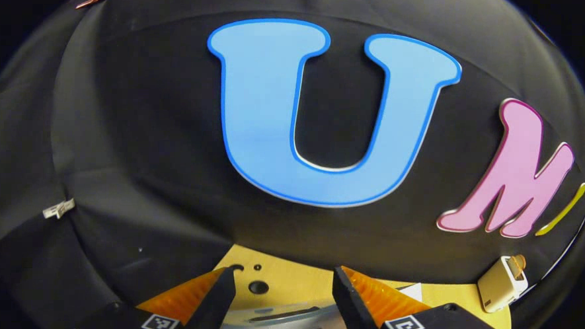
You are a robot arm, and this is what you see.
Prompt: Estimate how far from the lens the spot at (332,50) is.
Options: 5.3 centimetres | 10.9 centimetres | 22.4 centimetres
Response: 22.4 centimetres

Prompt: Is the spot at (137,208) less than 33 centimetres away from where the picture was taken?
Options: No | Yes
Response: No

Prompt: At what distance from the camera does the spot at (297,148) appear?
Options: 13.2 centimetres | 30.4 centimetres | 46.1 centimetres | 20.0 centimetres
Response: 30.4 centimetres

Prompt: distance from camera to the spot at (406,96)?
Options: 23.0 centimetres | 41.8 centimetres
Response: 23.0 centimetres

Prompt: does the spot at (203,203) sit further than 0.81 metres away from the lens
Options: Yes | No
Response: No

